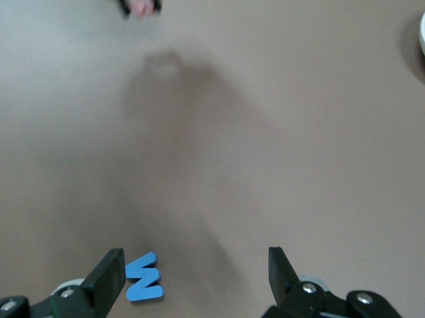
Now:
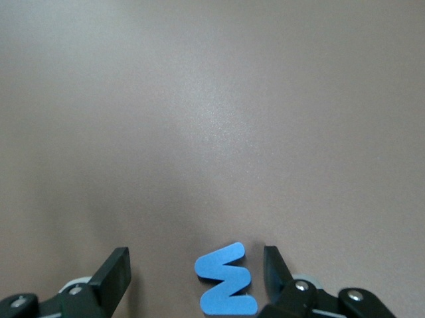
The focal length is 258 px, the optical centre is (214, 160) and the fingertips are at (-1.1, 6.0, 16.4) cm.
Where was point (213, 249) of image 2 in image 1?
[135, 258]
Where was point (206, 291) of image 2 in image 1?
[131, 286]
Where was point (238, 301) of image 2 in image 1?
[151, 290]
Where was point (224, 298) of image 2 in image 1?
[141, 289]
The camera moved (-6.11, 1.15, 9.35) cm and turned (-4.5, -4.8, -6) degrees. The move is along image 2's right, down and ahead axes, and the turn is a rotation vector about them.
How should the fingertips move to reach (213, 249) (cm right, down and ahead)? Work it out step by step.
Same point in image 1: (135, 258)
Lens distortion: small
With the camera's turn undone = (135, 258) rotated by (4.5, 4.8, 6) degrees = (151, 226)
Parallax in x = 151 - 213 = -62 px
Pixels from centre = 151 - 214 = -63 px
Depth = (focal length * move right - pixels from centre * move ahead) / parallax = (258 * (-6.11) - (-63) * 9.35) / (-62) = (-1576.38 - (-589.05)) / (-62) = -987.33 / (-62) = 15.9 cm
Right of the camera = (x - centre x) * depth / focal length = (213 - 214) * 15.9 / 258 = -0.1 cm
Down from the camera = (y - centre y) * depth / focal length = (249 - 160) * 15.9 / 258 = 5.5 cm
From the fingertips = (right, down, depth) - fingertips = (-0.1, 5.5, 15.9) - (-1.1, 6.0, 16.4) = (1.0, -0.5, -0.5) cm
Between the fingers? yes
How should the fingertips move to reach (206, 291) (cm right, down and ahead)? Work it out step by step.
Same point in image 1: (131, 286)
Lens distortion: small
With the camera's turn undone = (131, 286) rotated by (4.5, 4.8, 6) degrees = (146, 252)
Parallax in x = 146 - 206 = -60 px
Pixels from centre = 146 - 214 = -68 px
Depth = (focal length * move right - pixels from centre * move ahead) / parallax = (258 * (-6.11) - (-68) * 9.35) / (-60) = (-1576.38 - (-635.8)) / (-60) = -940.58 / (-60) = 15.7 cm
Right of the camera ≈ -0.4 cm
Down from the camera ≈ 8.1 cm
From the fingertips = (right, down, depth) - fingertips = (-0.4, 8.1, 15.7) - (-1.1, 6.0, 16.4) = (0.7, 2.1, -0.7) cm
Between the fingers? no
